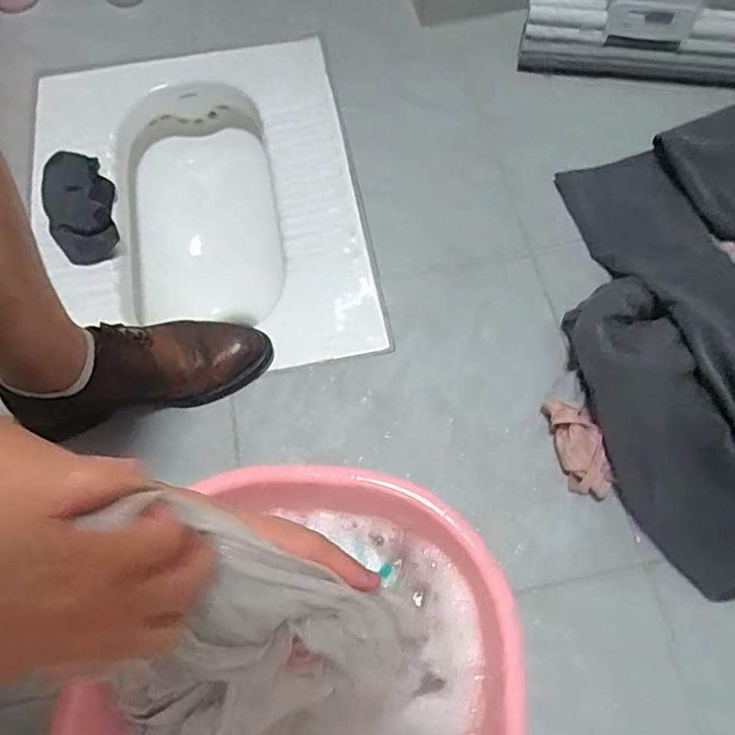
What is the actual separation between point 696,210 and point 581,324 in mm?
235

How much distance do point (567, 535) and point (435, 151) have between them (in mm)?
563

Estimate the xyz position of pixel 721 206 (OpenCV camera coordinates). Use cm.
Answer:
(44.0, -19.8, 67.4)

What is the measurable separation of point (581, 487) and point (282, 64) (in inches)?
29.89

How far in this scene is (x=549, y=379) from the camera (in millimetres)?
621

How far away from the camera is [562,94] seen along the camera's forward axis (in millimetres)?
839

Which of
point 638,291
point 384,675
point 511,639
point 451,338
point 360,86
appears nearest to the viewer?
point 384,675

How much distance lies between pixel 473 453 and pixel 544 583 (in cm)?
15.4

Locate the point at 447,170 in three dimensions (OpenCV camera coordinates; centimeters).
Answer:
(11.6, -27.5, 79.1)

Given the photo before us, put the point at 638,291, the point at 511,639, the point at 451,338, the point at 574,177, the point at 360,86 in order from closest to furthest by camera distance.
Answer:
1. the point at 511,639
2. the point at 638,291
3. the point at 451,338
4. the point at 574,177
5. the point at 360,86

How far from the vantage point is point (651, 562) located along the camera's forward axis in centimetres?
53.7

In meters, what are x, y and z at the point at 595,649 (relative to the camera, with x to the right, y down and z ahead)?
(0.226, 0.278, 0.517)

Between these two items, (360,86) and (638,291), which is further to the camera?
(360,86)

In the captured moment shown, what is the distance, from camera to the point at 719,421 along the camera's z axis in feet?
1.775

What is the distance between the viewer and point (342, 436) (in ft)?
2.076

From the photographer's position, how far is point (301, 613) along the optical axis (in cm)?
34.4

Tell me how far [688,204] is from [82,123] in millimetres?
928

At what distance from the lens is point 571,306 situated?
2.149 feet

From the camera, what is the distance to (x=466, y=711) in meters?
0.430

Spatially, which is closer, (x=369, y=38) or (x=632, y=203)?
(x=632, y=203)

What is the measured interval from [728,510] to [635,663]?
17.5cm

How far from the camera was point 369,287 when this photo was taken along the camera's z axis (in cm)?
71.0

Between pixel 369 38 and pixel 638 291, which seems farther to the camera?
pixel 369 38
